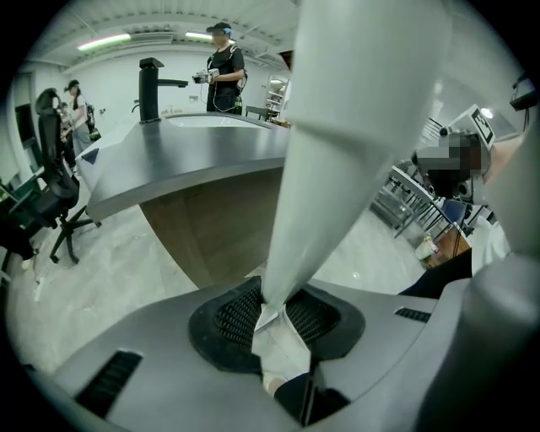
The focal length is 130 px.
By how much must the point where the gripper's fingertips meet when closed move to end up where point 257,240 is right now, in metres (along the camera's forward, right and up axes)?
(0.243, -0.044, -0.018)

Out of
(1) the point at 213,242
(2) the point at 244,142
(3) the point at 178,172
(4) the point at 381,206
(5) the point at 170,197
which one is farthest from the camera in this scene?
(4) the point at 381,206

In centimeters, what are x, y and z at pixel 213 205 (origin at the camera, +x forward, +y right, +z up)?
(16.3, -7.8, 1.2)

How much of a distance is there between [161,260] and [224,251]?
73.6cm

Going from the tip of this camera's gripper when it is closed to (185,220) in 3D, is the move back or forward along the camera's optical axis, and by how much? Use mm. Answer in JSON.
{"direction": "forward", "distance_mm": 34}

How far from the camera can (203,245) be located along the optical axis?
0.20 meters

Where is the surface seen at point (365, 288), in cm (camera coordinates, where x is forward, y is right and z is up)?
(85.2, 81.2, -63.0)

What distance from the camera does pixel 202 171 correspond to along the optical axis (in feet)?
0.26

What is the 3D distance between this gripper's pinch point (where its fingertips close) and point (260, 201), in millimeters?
152

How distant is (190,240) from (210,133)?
15.7cm

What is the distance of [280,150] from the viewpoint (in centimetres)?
14.9

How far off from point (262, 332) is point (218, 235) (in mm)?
684

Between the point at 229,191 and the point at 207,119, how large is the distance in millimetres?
546

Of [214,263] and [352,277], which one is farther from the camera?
[352,277]

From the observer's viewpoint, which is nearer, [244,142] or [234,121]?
[244,142]

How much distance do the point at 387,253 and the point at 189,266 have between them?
187.8 cm

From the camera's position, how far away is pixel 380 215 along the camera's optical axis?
174.8 centimetres

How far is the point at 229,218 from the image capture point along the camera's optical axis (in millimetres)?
206

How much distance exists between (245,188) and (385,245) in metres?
1.89

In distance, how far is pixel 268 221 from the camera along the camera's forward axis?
326mm

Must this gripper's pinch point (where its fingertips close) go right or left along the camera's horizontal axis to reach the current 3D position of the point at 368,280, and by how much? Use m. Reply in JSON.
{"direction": "right", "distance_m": 0.868}

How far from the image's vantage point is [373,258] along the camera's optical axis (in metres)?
1.09

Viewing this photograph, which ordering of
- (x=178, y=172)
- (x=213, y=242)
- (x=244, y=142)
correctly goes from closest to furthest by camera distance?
1. (x=178, y=172)
2. (x=244, y=142)
3. (x=213, y=242)

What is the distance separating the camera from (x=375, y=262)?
1.06 metres

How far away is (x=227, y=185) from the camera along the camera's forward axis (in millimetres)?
158

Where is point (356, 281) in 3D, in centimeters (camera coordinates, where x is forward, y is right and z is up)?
(89.0, 72.6, -56.7)

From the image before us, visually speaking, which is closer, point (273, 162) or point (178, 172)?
point (178, 172)
